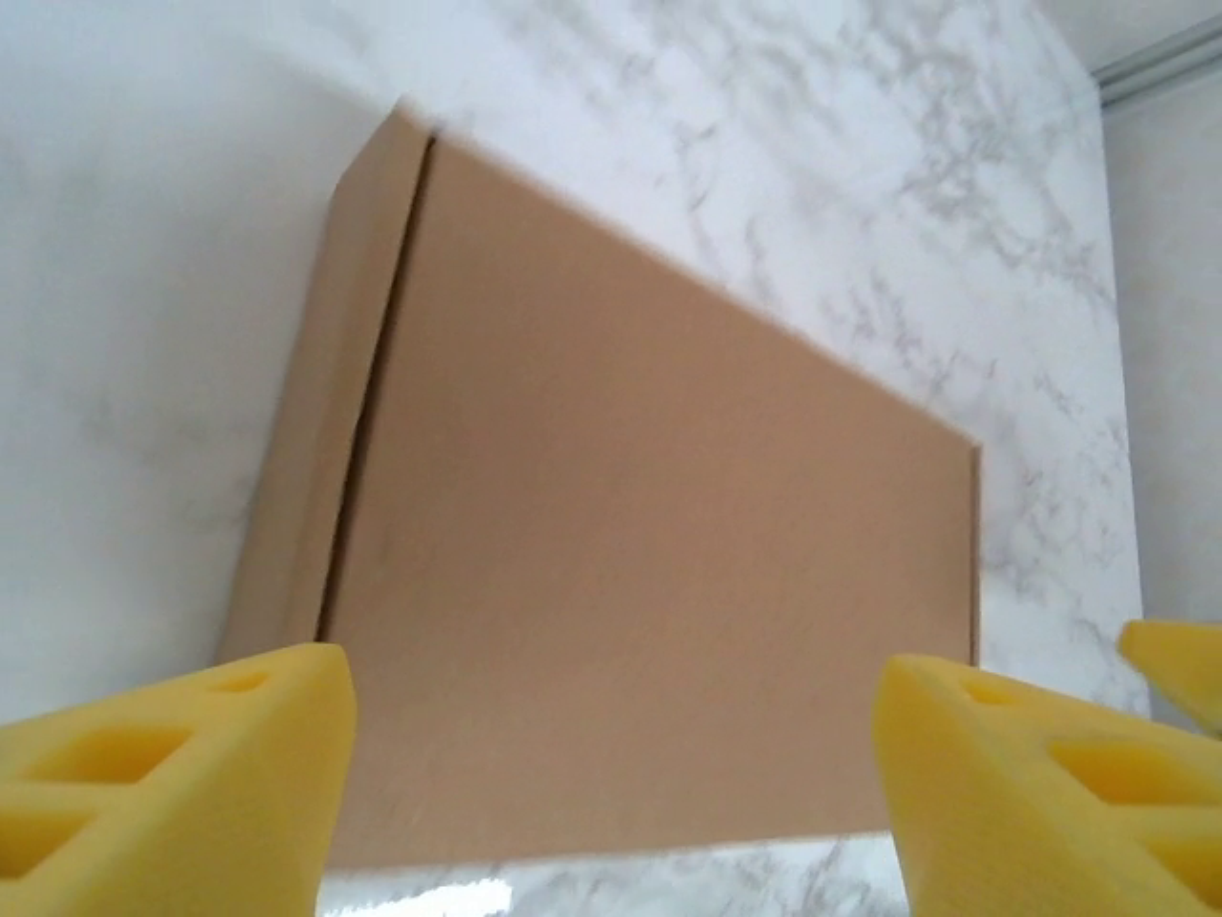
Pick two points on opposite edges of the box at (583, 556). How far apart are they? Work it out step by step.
Actual size: about 16.9 cm
Edges: (415, 861), (726, 298)
Size in the image = sqrt((726 - 415)^2 + (861 - 298)^2) = 643 px
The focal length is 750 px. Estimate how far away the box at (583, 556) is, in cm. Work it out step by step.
Depth = focal length * actual size / size in the image = 750 * 16.9 / 643 = 19.7 cm
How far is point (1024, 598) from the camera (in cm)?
47.3
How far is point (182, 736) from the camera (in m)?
0.069
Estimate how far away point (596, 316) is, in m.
0.195
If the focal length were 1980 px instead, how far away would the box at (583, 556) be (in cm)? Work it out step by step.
Depth = focal length * actual size / size in the image = 1980 * 16.9 / 643 = 52.0 cm
